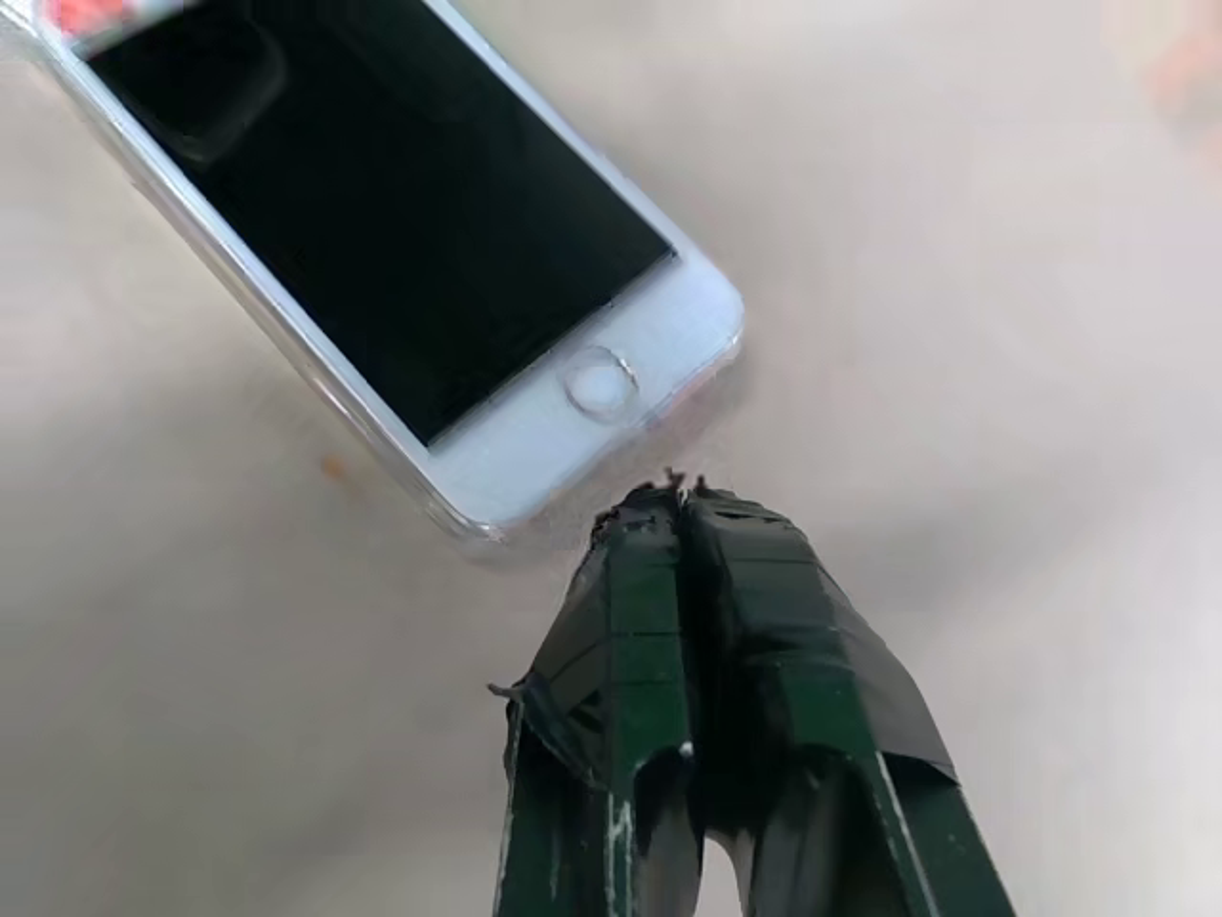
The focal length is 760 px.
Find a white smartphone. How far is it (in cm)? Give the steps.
Position in the image: (579, 333)
Edge pixels: (250, 309), (509, 66)
Size in the image = √((509 − 250)² + (309 − 66)²) = 355 px
Actual size ≈ 6.0 cm
Depth = focal length × actual size ÷ size in the image = 760 × 6.0 ÷ 355 = 12.8 cm
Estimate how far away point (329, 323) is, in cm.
11.4
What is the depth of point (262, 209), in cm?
11.7
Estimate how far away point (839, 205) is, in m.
0.144
